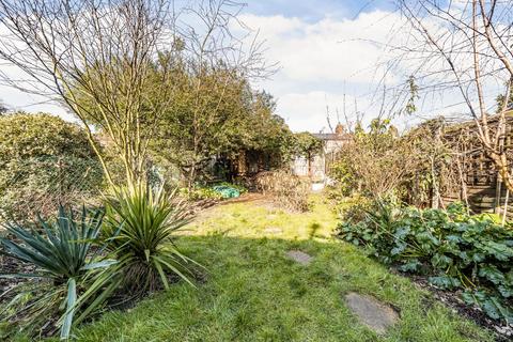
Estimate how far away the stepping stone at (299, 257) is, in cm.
334.3
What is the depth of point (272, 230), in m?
4.521
